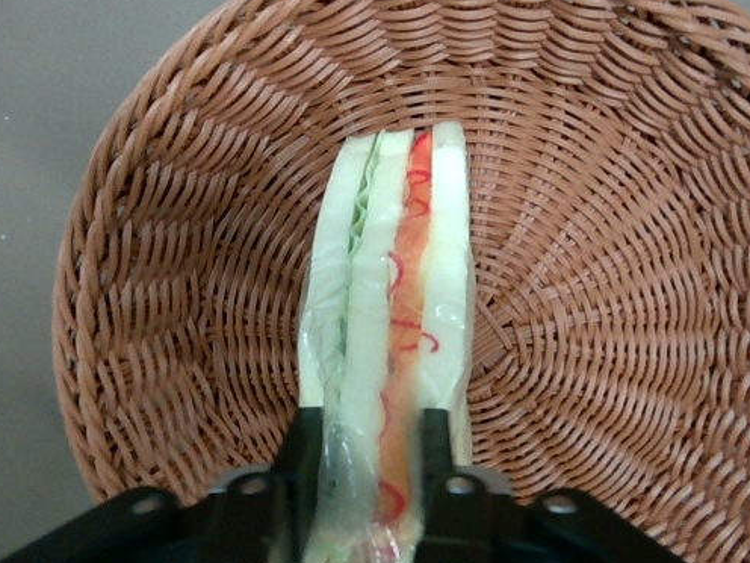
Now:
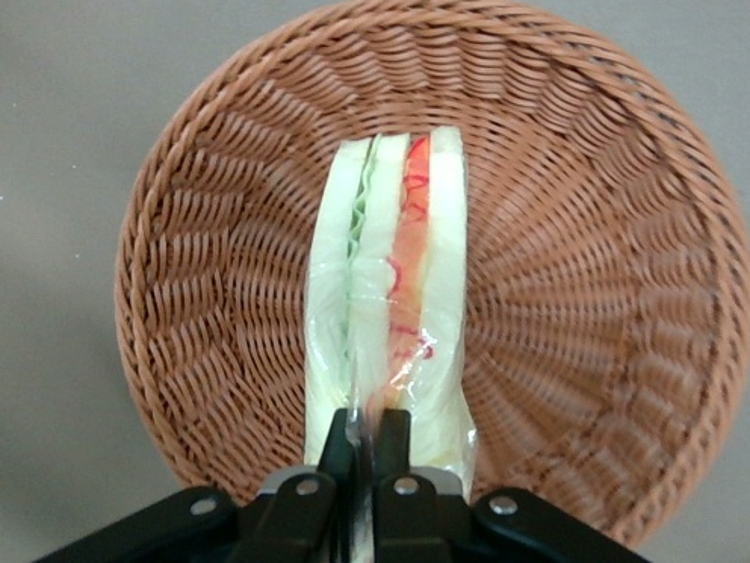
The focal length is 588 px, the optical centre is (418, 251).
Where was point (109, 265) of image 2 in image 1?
[46, 253]
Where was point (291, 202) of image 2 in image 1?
[300, 191]
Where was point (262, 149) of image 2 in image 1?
[270, 118]
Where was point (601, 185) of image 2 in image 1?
[688, 203]
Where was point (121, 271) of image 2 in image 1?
[65, 267]
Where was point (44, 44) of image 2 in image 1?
out of view
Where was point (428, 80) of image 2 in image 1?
[494, 52]
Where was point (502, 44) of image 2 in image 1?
[611, 12]
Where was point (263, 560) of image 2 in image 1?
on the gripper
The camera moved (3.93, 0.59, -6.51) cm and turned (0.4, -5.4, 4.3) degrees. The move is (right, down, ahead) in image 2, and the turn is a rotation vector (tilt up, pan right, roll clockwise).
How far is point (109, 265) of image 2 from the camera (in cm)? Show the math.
In image 1: (46, 253)
Lens distortion: small
Without the rotation = (46, 253) rotated by (-0.4, 5.4, -4.3) degrees = (121, 281)
Shift in y = 281 - 265 = 16 px
Pixels from centre = 281 - 251 = 30 px
Depth = (focal length * move down - pixels from centre * move ahead) / shift = (588 * 0.59 - 30 * (-6.51)) / 16 = (346.92 - (-195.3)) / 16 = 542.22 / 16 = 33.9 cm
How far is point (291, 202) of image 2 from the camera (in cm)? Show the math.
In image 1: (300, 191)
Lens distortion: small
Without the rotation = (300, 191) rotated by (-0.4, 5.4, -4.3) degrees = (353, 203)
Shift in x = 353 - 291 = 62 px
Pixels from centre = 353 - 418 = -65 px
Depth = (focal length * move right - pixels from centre * move ahead) / shift = (588 * 3.93 - (-65) * (-6.51)) / 62 = (2310.84 - 423.15) / 62 = 1887.69 / 62 = 30.4 cm
